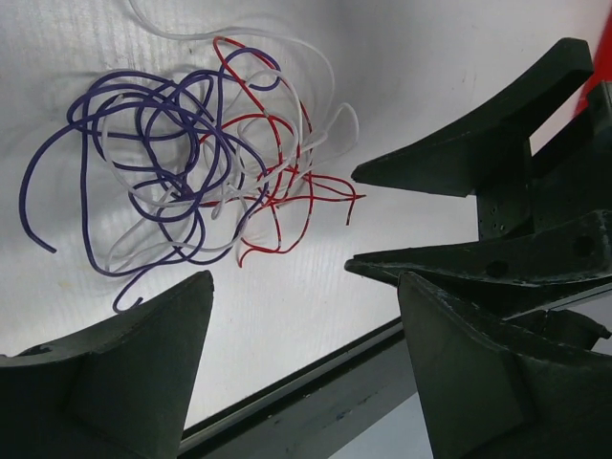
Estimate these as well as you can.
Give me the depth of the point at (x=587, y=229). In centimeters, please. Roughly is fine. 12 cm
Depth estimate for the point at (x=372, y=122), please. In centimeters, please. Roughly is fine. 24 cm
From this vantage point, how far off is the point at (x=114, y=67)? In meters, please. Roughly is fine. 0.14 m
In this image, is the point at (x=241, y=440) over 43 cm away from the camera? no
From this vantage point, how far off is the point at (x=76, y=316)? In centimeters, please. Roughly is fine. 17 cm
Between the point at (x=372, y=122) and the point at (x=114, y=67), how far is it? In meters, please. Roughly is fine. 0.15 m
